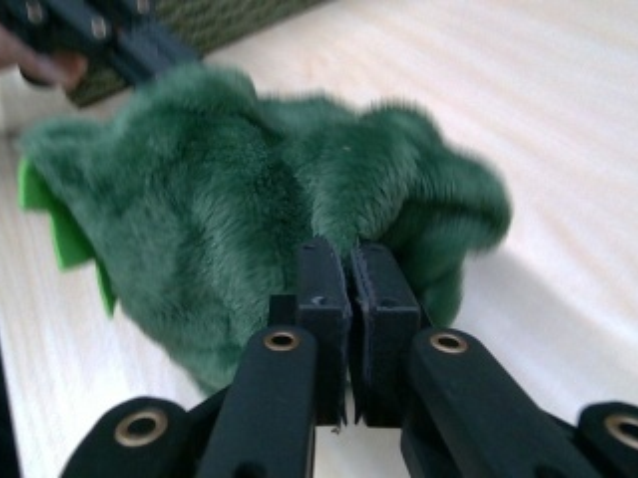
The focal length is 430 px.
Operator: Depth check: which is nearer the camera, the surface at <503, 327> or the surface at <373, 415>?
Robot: the surface at <373, 415>
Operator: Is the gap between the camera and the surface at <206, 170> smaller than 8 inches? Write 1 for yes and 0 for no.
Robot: 1
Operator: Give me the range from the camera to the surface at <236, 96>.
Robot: about 4.8 inches
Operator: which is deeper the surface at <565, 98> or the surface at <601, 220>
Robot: the surface at <565, 98>
